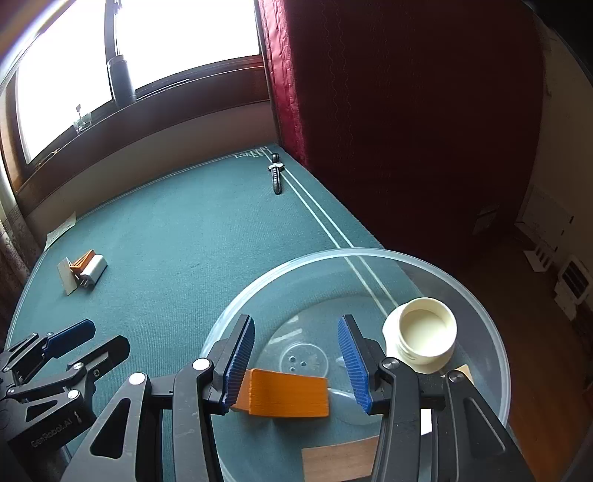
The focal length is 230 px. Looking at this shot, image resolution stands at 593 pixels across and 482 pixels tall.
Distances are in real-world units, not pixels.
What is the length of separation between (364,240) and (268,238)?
114mm

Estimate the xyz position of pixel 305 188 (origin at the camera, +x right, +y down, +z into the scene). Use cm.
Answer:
(1.3, -11.5, 35.2)

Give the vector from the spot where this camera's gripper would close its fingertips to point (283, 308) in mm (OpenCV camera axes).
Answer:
(-14, 4, 63)

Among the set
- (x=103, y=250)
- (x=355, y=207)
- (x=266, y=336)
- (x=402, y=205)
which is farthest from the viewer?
(x=402, y=205)

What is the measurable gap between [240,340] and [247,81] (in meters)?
0.65

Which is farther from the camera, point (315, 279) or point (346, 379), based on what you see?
point (315, 279)

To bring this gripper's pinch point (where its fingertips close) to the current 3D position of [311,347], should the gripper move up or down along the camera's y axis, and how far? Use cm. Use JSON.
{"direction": "down", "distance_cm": 3.2}

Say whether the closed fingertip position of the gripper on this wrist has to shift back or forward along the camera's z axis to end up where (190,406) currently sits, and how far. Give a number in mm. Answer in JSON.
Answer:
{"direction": "back", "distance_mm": 75}

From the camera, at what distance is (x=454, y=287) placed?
0.519ft

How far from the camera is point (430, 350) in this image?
0.14 meters

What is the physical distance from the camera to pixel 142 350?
173mm

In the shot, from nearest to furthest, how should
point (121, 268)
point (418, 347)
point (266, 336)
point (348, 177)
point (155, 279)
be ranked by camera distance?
point (418, 347) → point (266, 336) → point (155, 279) → point (121, 268) → point (348, 177)

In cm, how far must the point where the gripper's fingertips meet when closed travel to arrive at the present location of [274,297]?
5.7

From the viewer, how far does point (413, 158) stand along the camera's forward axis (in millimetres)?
467

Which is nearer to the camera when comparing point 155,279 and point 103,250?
point 155,279

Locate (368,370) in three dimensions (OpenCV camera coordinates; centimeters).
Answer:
(2.6, 4.1, 7.5)

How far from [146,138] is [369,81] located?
57.4 cm

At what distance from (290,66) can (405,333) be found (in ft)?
1.44

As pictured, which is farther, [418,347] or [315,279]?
[315,279]

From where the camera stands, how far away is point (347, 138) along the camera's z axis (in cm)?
39.7

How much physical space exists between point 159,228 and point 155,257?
74 mm

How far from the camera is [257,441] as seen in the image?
12.0 centimetres

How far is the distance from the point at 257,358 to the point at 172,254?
18.7cm

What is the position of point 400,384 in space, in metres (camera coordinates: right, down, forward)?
(0.035, 0.043, 0.065)

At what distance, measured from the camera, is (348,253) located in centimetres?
19.6

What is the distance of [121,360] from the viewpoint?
11.1 centimetres

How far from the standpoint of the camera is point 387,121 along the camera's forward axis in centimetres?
39.0
